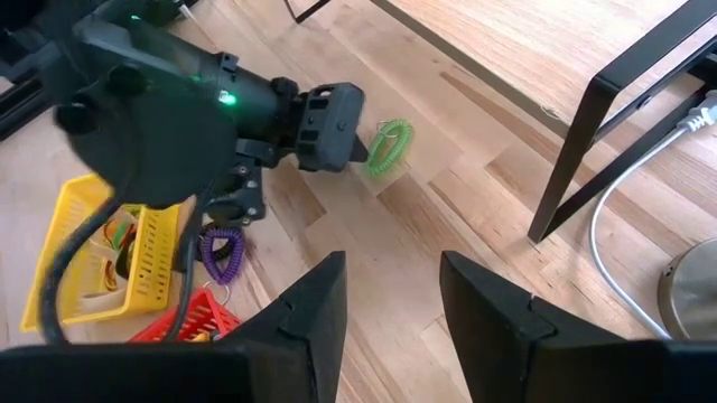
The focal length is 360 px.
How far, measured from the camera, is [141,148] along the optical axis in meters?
0.167

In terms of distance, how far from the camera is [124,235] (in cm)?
38.9

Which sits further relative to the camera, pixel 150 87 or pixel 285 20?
pixel 285 20

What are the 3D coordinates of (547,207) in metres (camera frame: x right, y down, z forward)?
(0.111, 0.004, 0.221)

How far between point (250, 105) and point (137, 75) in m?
0.100

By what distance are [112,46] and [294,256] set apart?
0.726 feet

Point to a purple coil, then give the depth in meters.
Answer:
(224, 252), 0.352 meters

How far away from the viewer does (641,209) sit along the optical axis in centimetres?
27.7

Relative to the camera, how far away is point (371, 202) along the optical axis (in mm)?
342

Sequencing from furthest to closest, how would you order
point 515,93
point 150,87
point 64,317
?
point 64,317 → point 515,93 → point 150,87

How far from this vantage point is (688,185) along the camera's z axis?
0.276 metres

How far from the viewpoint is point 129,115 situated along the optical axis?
157 mm

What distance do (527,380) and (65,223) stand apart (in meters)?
0.454

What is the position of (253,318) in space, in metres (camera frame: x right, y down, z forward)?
(-0.020, 0.021, 0.066)

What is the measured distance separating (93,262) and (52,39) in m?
0.292

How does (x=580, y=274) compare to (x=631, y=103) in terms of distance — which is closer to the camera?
(x=631, y=103)

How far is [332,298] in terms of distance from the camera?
0.253 feet

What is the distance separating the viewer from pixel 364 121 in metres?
0.383
